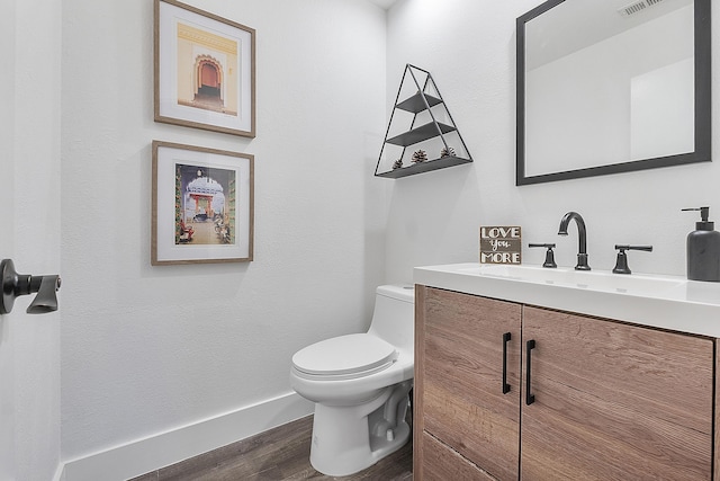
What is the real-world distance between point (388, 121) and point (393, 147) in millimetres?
201

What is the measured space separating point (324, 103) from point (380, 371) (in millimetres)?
1487

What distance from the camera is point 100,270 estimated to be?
1395 millimetres

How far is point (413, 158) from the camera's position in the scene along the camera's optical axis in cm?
188

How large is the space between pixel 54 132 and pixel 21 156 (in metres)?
0.49

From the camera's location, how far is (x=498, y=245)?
150 cm

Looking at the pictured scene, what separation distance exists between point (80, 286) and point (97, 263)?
0.11 m

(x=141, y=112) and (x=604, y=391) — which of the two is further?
(x=141, y=112)

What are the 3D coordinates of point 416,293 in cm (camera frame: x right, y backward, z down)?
(21, -124, 19)

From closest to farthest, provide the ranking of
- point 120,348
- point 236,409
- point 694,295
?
point 694,295
point 120,348
point 236,409

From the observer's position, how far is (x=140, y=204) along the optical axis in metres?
1.47

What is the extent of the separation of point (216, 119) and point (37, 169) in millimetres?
765

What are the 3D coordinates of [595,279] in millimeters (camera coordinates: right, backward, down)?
(785, -1128, 131)

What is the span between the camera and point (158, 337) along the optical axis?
1.51 m

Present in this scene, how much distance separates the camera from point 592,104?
127cm

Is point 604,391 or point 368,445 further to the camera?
point 368,445

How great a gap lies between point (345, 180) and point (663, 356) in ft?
5.46

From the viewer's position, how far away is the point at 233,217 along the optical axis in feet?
5.51

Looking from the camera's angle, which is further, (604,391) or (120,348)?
(120,348)

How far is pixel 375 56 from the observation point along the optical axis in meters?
2.19

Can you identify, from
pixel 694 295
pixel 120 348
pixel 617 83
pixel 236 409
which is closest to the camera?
pixel 694 295

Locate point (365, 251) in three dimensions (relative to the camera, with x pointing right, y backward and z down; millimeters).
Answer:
(32, -2156, 72)

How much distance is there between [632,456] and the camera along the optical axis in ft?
2.31
